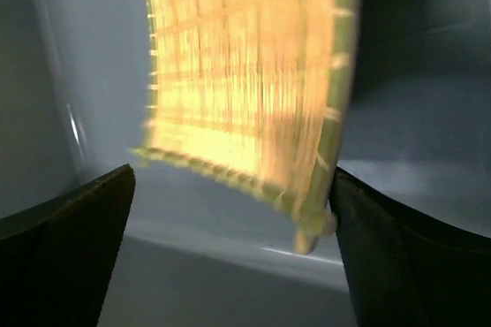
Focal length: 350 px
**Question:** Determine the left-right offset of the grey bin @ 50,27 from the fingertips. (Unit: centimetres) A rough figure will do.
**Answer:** Looks like 23 cm left.

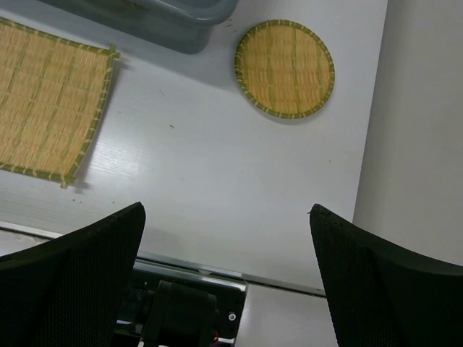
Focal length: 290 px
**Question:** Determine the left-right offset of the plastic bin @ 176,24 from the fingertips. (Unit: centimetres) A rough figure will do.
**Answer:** Looks like 8 cm left.

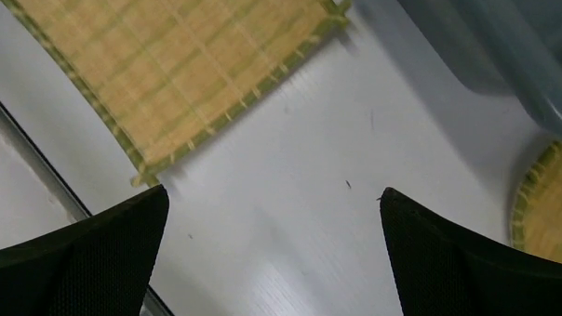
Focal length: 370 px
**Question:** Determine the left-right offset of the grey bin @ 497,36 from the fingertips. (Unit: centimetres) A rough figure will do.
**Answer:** Looks like 12 cm right.

